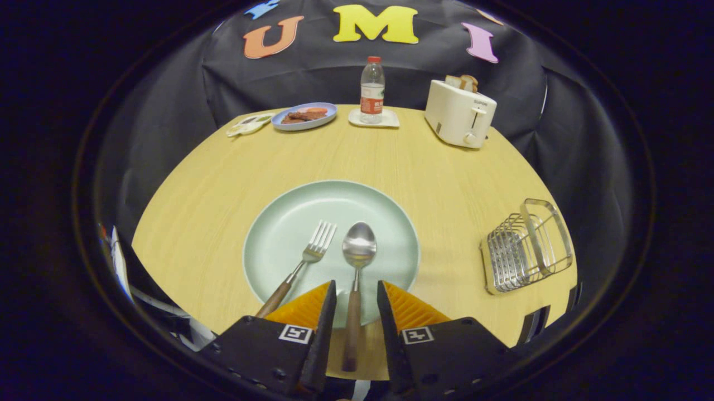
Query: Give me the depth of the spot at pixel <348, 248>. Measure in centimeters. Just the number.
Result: 19.1
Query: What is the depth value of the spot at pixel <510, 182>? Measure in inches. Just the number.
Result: 11.8
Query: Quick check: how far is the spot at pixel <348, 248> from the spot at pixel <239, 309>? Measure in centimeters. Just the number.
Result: 16.8
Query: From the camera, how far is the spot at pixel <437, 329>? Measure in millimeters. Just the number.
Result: 61
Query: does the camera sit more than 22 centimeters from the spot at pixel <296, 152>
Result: Yes
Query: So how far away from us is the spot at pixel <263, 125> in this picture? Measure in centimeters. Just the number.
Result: 45.2
